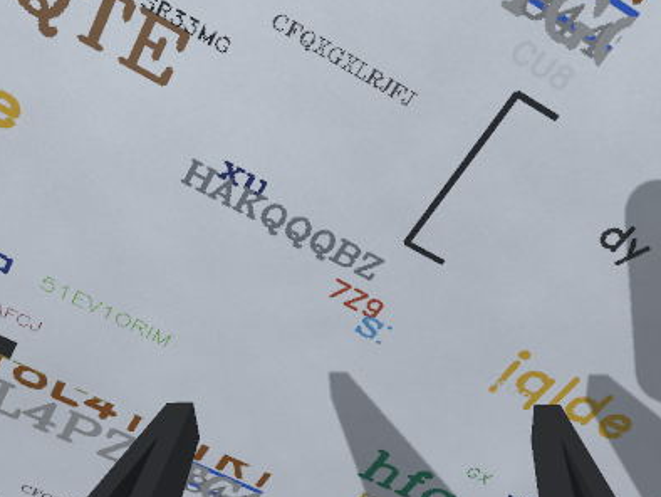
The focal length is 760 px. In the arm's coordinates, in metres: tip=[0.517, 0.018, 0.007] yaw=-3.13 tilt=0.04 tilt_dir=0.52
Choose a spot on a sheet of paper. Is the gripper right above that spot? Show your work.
Sheet of paper: at (393, 143)
Spot straight below the gripper: (387, 263)
Offset right in the image ≈ 0.001 m
Offset up in the image ≈ 0.028 m
Image right, in the arm's axes = (cos(yaw), sin(yaw)) = (cos(-3.13), sin(-3.13)) = (-1.000, -0.012)
Image up, in the arm's axes = (-sin(yaw), cos(yaw)) = (0.012, -1.000)
Move = offset right · image right + offset up · image up = 0.001 · (-1.000, -0.012) + 0.028 · (0.012, -1.000) = (-0.001, -0.028) m
Goal = tip + move = (0.517, 0.018) + (-0.001, -0.028) = (0.516, -0.010) m
Length of the move = √((-0.001)² + (-0.028)²) = 0.028 m
Lined up (within 0.02 m)? 0.028 ≥ 0.02, so no
